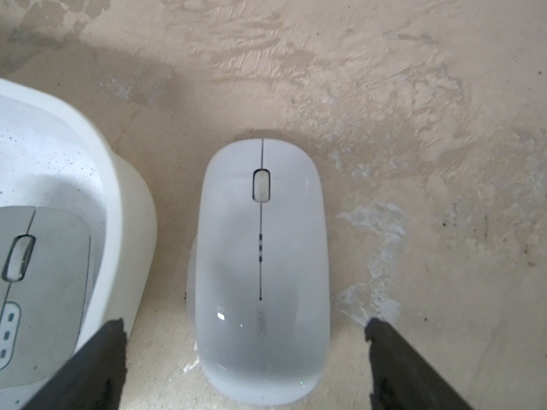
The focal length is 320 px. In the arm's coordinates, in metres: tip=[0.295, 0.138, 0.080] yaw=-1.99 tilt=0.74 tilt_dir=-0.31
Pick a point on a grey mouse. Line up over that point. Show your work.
Grey mouse: pixel (1, 297)
Spot straight below the gripper: (256, 320)
Offset right in the image ≈ -0.102 m
Offset up in the image ≈ 0.007 m
Image right, in the arm's axes = (cos(yaw), sin(yaw)) = (cos(-1.99), sin(-1.99)) = (-0.407, -0.913)
Image up, in the arm's axes = (-sin(yaw), cos(yaw)) = (0.913, -0.407)
Move = offset right × image right + offset up × image up = -0.102 × (-0.407, -0.913) + 0.007 × (0.913, -0.407) = (0.048, 0.090) m
Target = tip + move = (0.295, 0.138) + (0.048, 0.090) = (0.343, 0.228) m
Length of the move = √(0.048² + 0.090²) = 0.102 m
Lined up already (within 0.02 m)? 0.102 ≥ 0.02, so no
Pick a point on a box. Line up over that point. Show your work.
Box: pixel (130, 223)
Spot straight below the gripper: (256, 320)
Offset right in the image ≈ -0.044 m
Offset up in the image ≈ 0.033 m
Image right, in the arm's axes = (cos(yaw), sin(yaw)) = (cos(-1.99), sin(-1.99)) = (-0.407, -0.913)
Image up, in the arm's axes = (-sin(yaw), cos(yaw)) = (0.913, -0.407)
Move = offset right × image right + offset up × image up = -0.044 × (-0.407, -0.913) + 0.033 × (0.913, -0.407) = (0.048, 0.027) m
Target = tip + move = (0.295, 0.138) + (0.048, 0.027) = (0.343, 0.165) m
Length of the move = √(0.048² + 0.027²) = 0.055 m
Lined up already (within 0.02 m)? 0.055 ≥ 0.02, so no
